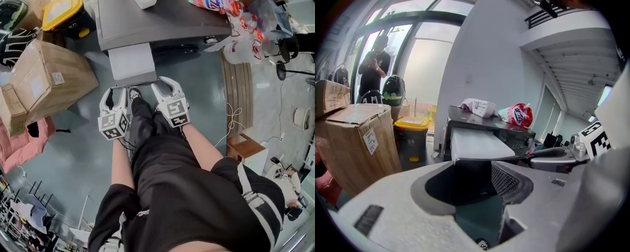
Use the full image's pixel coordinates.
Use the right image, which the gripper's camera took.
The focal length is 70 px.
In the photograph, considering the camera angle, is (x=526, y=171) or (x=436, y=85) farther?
(x=436, y=85)

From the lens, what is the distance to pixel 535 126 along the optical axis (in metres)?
1.965

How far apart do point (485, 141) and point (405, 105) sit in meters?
1.243

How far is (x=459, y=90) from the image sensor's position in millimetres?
994

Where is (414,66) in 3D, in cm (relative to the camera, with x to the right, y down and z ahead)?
(-101.8, -102.0, 87.3)

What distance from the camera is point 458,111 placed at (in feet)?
1.426

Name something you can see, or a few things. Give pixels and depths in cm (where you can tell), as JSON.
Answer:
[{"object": "drawer", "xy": [479, 143], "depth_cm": 18.7}, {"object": "person", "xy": [376, 64]}]

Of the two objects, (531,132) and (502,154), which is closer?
(502,154)

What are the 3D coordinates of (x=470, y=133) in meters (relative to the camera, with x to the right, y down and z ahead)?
(-0.006, 0.027, 0.221)

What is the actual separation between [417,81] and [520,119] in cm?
155.5

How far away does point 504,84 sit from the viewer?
1.153 metres

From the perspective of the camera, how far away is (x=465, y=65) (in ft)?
2.896

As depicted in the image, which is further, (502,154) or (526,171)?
(502,154)

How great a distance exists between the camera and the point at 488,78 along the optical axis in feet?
3.460

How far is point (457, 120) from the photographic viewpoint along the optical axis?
9.63 inches

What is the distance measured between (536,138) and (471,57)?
3.222m

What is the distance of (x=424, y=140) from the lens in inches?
29.96

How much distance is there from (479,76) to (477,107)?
84.3 cm
